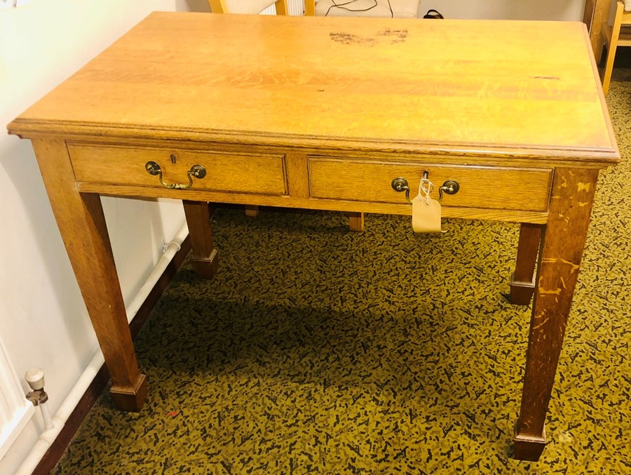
In real life, the desk top is about 1.16 m long.
The estimated distance from the drawer front at (466, 177) to the wooden desk surface at (332, 147) is 0.25 m.
Edge to edge, the wooden desk surface at (332, 147) spans 1.17 m.
Lengthwise, the drawer front at (466, 177) comes in at around 0.43 m.
